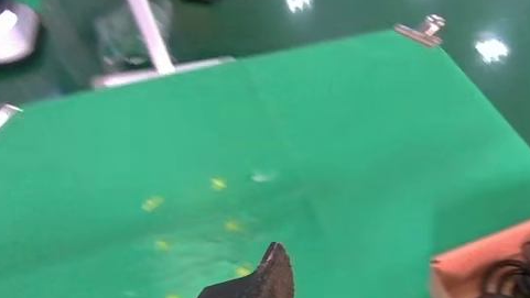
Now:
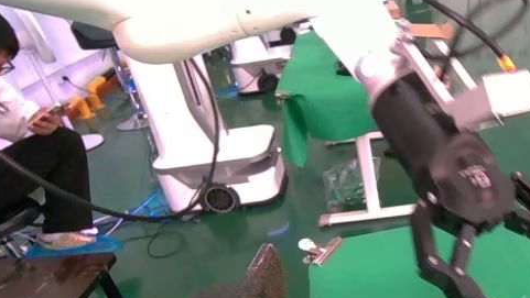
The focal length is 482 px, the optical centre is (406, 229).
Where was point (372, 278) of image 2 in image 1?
[53, 162]
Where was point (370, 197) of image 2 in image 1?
[155, 51]
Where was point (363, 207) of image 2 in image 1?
[148, 64]
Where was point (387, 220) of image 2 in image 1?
[184, 81]
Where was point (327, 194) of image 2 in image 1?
[101, 48]
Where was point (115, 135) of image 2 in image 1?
out of view
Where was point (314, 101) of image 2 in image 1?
out of view
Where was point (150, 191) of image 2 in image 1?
out of view
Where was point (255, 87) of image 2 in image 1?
out of view
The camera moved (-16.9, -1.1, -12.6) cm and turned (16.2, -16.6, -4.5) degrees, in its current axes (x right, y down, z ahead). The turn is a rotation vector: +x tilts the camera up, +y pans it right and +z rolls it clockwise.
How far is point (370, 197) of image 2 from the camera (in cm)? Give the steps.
In image 1: (155, 51)
Lens distortion: small
With the camera's turn undone = (155, 51) rotated by (-16.2, 16.6, 4.5) degrees = (330, 193)
Disparity in x = 330 − 370 = -40 px
Pixels from centre = 330 − 406 = -76 px
Depth = (focal length × move right − pixels from centre × move ahead) / disparity = (482 × (-16.9) − (-76) × (-12.6)) / (-40) = (-8145.8 − 957.6) / (-40) = -9103.4 / (-40) = 227.6 cm
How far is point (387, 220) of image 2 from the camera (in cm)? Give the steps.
In image 1: (184, 81)
Lens distortion: small
With the camera's turn undone = (184, 81) rotated by (-16.2, 16.6, 4.5) degrees = (349, 219)
Disparity in x = 349 − 387 = -38 px
Pixels from centre = 349 − 406 = -57 px
Depth = (focal length × move right − pixels from centre × move ahead) / disparity = (482 × (-16.9) − (-57) × (-12.6)) / (-38) = (-8145.8 − 718.2) / (-38) = -8864 / (-38) = 233.3 cm
